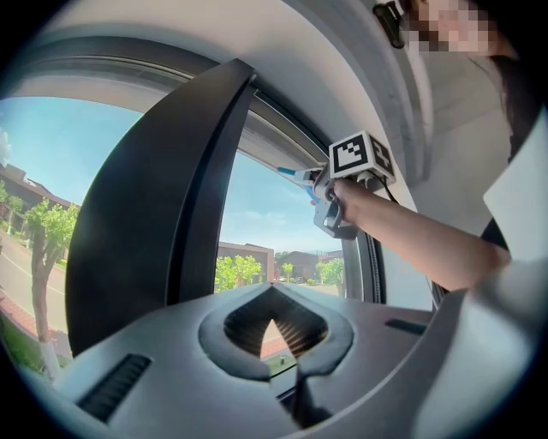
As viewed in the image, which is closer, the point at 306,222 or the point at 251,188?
the point at 251,188

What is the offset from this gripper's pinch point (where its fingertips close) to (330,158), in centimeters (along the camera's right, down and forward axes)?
(8.3, -14.5, 6.6)

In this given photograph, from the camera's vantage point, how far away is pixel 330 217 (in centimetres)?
20.2

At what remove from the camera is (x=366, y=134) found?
0.135m

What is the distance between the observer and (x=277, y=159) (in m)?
0.521

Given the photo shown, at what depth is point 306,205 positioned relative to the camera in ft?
1.884

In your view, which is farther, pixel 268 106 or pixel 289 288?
pixel 268 106

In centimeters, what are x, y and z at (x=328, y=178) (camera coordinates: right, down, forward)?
(8.7, -6.0, 18.1)

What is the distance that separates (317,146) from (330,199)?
1.256ft

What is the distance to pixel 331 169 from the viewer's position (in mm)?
173

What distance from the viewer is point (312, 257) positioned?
0.543m

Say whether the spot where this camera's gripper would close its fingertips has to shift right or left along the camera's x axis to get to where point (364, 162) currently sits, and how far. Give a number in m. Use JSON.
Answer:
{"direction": "right", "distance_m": 0.110}

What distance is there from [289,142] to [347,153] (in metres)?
0.441

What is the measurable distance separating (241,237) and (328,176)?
0.294 meters

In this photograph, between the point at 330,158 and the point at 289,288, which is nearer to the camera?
the point at 289,288

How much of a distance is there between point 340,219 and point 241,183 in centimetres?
31.8

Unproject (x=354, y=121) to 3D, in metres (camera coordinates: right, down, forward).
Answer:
(0.362, -0.424, 0.427)

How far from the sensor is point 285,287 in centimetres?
9.2

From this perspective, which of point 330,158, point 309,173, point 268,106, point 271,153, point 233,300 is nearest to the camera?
point 233,300

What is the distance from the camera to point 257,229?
0.414 meters

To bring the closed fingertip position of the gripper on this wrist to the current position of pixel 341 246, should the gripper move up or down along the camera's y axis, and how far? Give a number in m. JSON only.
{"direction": "down", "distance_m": 0.111}

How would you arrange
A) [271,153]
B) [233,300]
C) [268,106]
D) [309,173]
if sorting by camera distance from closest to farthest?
[233,300] < [309,173] < [268,106] < [271,153]

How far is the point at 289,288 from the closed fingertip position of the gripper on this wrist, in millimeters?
20

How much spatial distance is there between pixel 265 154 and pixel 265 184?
0.135 meters

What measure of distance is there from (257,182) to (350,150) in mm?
336

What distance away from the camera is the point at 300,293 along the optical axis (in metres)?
0.083

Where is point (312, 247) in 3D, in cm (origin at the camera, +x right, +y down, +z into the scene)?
(18.7, 13.1, 55.5)
